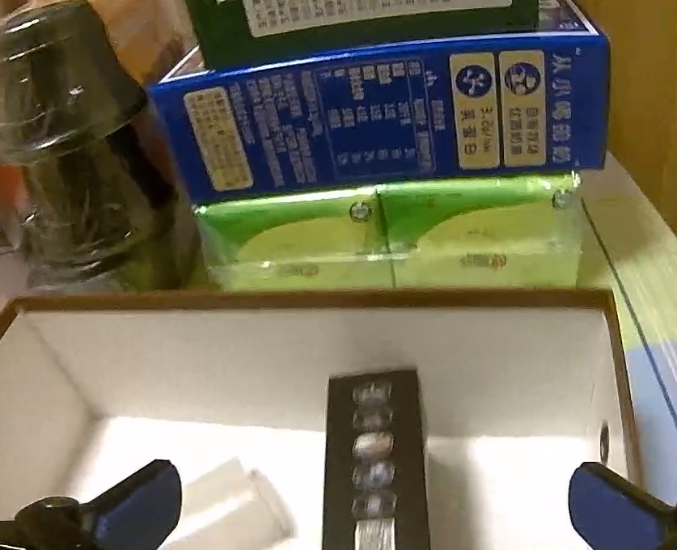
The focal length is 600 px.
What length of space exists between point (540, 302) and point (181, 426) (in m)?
0.25

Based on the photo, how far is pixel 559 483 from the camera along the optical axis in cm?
30.0

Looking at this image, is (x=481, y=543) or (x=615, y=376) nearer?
(x=615, y=376)

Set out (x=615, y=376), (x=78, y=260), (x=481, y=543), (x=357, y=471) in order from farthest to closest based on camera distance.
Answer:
1. (x=78, y=260)
2. (x=481, y=543)
3. (x=357, y=471)
4. (x=615, y=376)

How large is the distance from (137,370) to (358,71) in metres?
0.22

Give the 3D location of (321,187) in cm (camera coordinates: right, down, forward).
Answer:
(-1.1, -5.7, 39.3)

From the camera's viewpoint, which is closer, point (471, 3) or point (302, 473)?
point (471, 3)

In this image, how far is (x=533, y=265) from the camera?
0.39 m

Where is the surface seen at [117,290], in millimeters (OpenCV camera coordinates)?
(-166, 10, 433)

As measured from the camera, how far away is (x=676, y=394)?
0.33 metres

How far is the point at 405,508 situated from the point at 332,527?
0.03m

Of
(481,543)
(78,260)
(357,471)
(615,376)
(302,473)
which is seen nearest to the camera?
(615,376)

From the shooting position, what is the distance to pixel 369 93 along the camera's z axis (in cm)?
34.6

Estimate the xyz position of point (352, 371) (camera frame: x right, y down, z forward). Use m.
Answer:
(0.007, 0.050, 0.310)

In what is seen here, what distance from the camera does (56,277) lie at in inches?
16.37

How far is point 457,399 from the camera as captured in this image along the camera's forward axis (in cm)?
30.9

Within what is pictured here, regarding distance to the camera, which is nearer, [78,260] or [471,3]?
[471,3]

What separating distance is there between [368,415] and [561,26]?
0.25m

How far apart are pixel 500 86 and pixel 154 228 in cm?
25.6

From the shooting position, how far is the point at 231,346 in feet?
1.04

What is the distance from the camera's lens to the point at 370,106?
0.35m

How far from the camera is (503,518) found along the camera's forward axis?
11.49 inches

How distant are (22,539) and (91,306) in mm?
267
